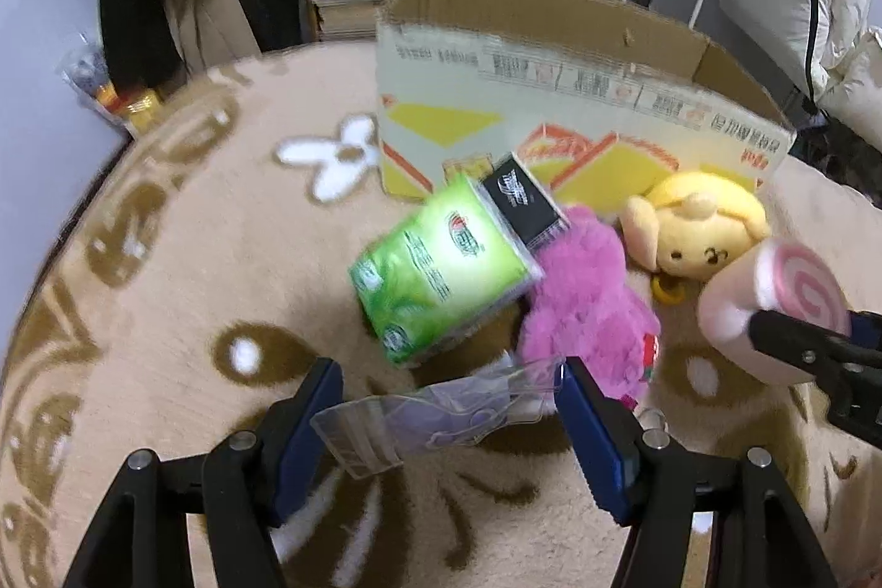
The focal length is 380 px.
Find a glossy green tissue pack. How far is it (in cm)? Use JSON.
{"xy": [442, 269], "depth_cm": 15.3}
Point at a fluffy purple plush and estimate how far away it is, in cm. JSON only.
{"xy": [585, 307], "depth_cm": 16.0}
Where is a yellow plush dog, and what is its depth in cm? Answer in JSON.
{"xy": [696, 232], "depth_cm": 16.5}
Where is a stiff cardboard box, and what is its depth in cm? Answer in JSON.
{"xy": [554, 108], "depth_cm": 16.6}
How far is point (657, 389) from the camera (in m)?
0.180
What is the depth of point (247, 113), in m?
0.286
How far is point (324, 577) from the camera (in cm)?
12.1
